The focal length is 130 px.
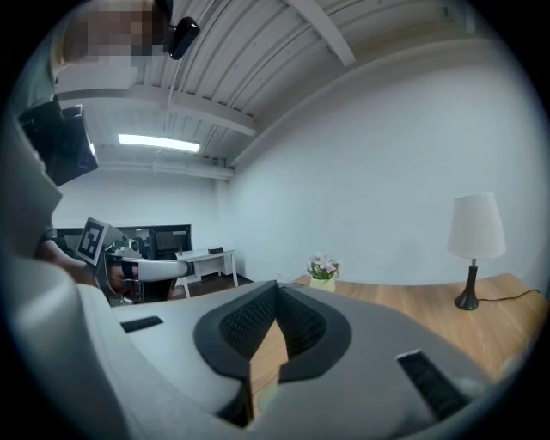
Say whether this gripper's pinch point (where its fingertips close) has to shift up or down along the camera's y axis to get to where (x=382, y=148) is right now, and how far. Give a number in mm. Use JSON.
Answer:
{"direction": "up", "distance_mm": 618}

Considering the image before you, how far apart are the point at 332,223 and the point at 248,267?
1850 millimetres

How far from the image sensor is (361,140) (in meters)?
0.918

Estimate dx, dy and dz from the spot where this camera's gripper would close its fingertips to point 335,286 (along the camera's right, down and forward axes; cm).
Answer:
(32.8, 30.9, 49.9)

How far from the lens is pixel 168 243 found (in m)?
2.683

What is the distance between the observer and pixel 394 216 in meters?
0.820

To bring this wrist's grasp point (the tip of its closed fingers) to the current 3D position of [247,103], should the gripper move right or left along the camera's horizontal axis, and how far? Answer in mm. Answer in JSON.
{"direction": "left", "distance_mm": 394}

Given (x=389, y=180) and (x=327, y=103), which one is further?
(x=327, y=103)

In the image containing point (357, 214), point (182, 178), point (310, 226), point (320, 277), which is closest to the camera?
point (320, 277)

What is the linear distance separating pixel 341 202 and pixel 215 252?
209.5 centimetres

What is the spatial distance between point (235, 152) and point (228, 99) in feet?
3.496

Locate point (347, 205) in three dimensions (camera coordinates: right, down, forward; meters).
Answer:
(0.668, -0.110, 1.101)

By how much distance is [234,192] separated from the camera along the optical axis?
106.31 inches

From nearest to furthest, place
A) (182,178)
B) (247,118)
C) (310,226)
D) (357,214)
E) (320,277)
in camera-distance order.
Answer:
(320,277), (357,214), (310,226), (247,118), (182,178)

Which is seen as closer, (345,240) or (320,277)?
(320,277)

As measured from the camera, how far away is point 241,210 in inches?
97.45

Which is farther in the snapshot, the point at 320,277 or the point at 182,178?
the point at 182,178

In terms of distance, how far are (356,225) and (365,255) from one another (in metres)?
0.283

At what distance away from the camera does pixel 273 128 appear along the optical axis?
169.6 cm

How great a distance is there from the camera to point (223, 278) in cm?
278.5

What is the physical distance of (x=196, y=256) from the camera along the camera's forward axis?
6.278 feet

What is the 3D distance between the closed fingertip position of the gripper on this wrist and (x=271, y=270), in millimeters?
1975

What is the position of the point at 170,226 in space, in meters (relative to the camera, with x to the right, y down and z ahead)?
(-2.454, 0.203, 2.609)

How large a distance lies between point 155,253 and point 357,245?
3.885 meters

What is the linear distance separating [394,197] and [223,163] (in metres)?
3.284

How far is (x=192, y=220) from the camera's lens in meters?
2.845

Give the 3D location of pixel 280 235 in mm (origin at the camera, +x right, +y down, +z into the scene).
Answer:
(82, 245, 1756)
